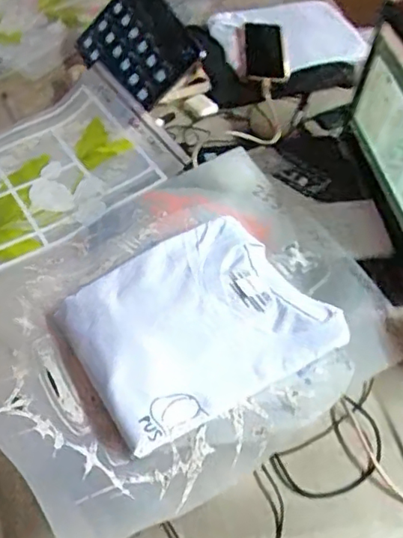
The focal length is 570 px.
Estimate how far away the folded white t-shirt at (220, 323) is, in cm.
63.3
